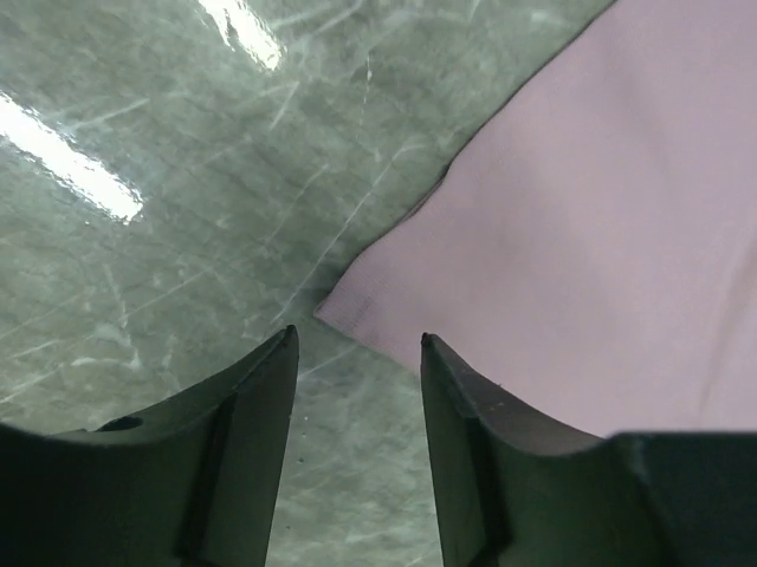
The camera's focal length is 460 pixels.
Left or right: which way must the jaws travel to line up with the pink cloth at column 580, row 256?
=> right
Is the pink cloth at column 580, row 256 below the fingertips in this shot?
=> no
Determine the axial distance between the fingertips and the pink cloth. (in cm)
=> 8.6
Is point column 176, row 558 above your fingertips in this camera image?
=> no
